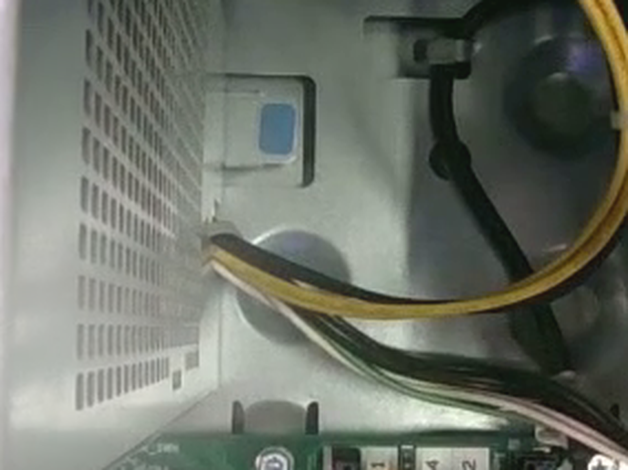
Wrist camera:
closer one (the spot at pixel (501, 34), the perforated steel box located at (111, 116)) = The perforated steel box located at (111, 116).
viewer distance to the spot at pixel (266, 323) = 21 centimetres.
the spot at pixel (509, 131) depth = 21 centimetres.
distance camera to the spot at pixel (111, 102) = 9 centimetres.
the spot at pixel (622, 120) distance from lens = 14 centimetres.
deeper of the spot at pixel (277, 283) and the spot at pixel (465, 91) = The spot at pixel (465, 91).
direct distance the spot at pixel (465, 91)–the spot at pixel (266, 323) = 7 centimetres.
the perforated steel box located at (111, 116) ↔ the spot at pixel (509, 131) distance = 14 centimetres.
